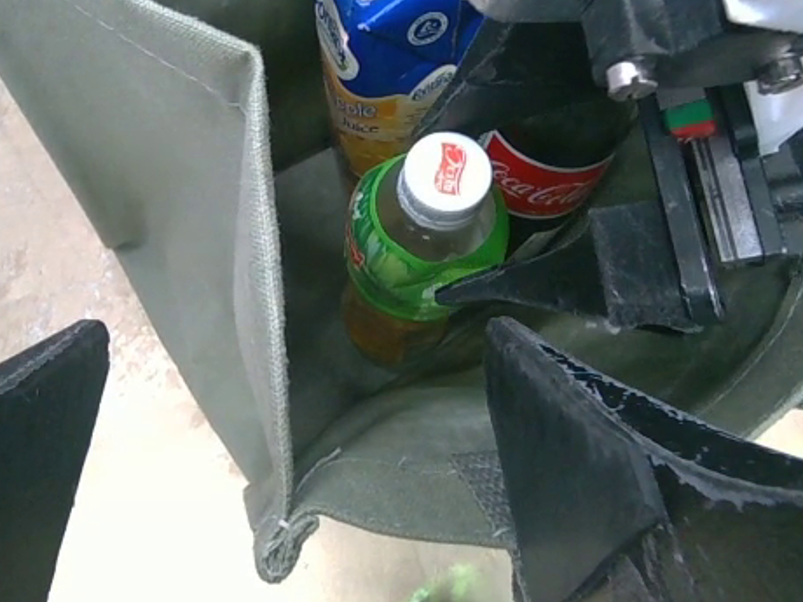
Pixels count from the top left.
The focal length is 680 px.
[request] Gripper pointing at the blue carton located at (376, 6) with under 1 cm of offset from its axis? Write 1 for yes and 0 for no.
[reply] 0
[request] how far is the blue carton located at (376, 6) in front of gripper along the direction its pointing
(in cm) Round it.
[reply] about 14 cm
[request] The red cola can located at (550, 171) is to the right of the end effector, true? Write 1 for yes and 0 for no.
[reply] 1
